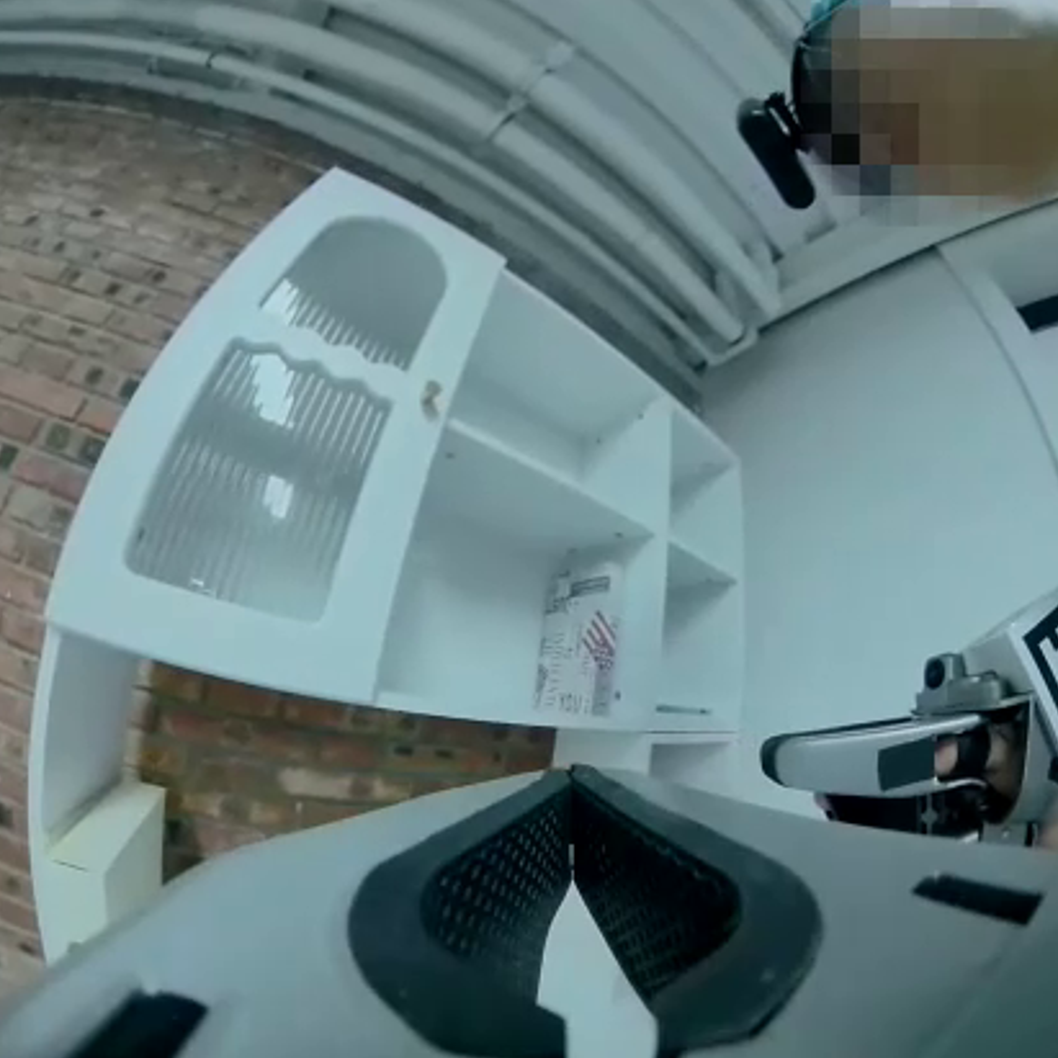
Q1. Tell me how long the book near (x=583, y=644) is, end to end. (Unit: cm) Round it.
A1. 26

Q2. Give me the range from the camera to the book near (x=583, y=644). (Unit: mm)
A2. 638

